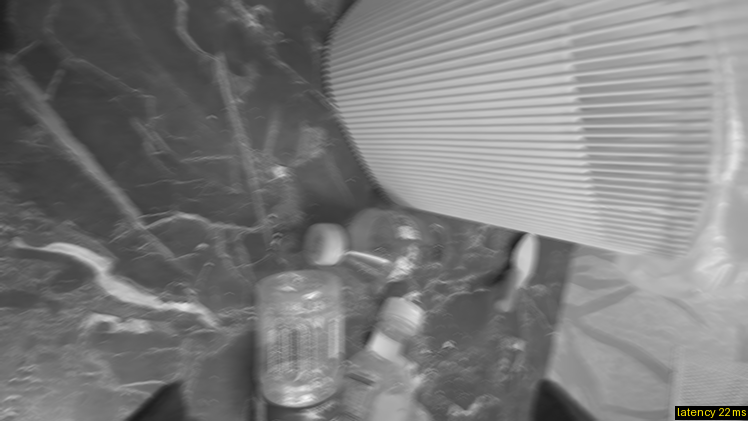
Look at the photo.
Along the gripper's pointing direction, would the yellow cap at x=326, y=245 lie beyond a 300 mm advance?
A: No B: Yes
A
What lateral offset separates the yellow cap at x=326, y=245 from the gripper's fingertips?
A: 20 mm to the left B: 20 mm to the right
A
